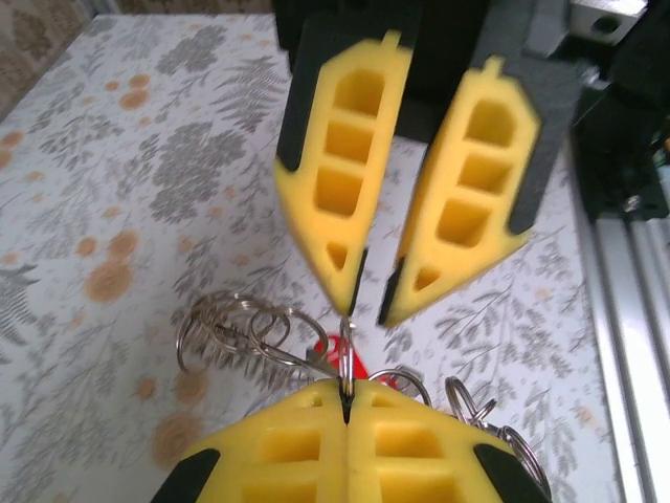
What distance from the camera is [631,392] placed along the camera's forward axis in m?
0.297

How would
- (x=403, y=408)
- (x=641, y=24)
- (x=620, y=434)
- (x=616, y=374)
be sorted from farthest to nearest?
1. (x=616, y=374)
2. (x=620, y=434)
3. (x=641, y=24)
4. (x=403, y=408)

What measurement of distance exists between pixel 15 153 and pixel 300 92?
1.887 ft

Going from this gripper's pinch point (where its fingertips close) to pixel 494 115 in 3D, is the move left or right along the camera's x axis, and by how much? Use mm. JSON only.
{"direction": "right", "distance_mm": 35}

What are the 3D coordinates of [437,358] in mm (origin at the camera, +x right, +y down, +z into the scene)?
(78, 84, 322)

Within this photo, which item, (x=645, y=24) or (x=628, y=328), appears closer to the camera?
(x=645, y=24)

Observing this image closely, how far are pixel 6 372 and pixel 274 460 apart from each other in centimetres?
39.4

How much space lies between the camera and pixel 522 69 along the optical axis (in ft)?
0.300

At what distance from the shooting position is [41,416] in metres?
0.325

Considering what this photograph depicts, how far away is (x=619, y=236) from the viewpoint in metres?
0.368

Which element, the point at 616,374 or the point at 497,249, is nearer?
the point at 497,249

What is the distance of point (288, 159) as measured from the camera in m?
0.095

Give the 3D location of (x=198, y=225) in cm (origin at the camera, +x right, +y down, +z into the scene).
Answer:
(-14.3, -2.7, 41.6)

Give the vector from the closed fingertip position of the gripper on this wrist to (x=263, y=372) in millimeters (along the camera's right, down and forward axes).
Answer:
(-63, 63, 235)

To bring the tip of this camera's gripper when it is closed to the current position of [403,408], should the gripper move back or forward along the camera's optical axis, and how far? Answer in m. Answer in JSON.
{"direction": "back", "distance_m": 0.018}

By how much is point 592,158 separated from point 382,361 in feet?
0.969

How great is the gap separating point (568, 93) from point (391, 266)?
11.20 inches

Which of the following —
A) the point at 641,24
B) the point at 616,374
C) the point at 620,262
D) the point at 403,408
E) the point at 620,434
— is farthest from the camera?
the point at 620,262

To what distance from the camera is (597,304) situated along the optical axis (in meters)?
0.336

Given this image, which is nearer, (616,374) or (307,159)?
(307,159)

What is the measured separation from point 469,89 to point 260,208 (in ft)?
1.142

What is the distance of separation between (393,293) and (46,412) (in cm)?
35.9

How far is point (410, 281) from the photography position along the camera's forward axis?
95 millimetres

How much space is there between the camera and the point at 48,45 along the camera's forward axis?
646mm

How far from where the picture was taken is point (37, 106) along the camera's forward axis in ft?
1.817

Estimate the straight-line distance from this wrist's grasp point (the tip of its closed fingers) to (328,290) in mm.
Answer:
26

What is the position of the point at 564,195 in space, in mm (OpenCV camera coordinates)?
(221, -55, 396)
